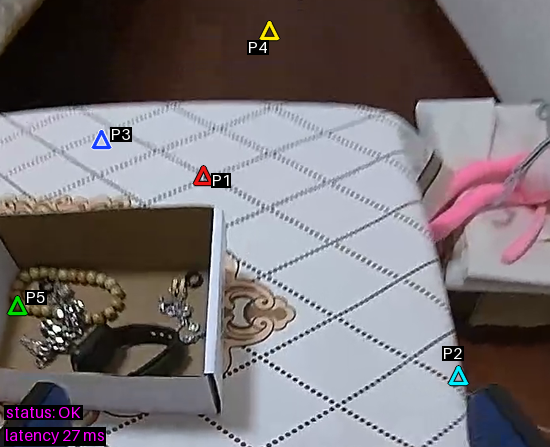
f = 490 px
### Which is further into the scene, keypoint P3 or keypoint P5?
keypoint P3

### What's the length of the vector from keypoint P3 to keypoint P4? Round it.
113 cm

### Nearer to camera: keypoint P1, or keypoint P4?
keypoint P1

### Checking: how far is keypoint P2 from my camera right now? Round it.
32 cm

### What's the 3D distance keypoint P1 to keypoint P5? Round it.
20 cm

